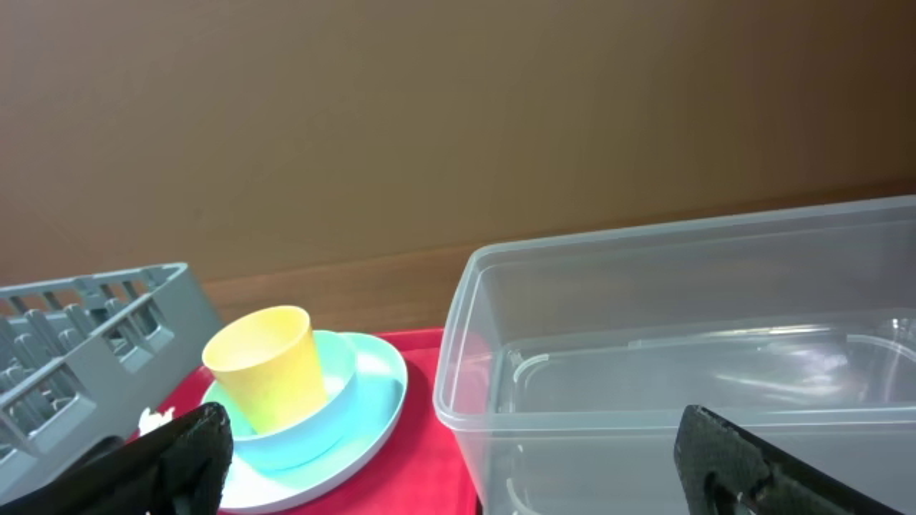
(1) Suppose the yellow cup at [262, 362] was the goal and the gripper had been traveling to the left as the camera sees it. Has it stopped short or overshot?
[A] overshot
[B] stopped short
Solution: B
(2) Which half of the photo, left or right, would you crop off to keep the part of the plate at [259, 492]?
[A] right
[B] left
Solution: A
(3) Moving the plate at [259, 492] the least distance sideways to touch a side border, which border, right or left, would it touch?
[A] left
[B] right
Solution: A
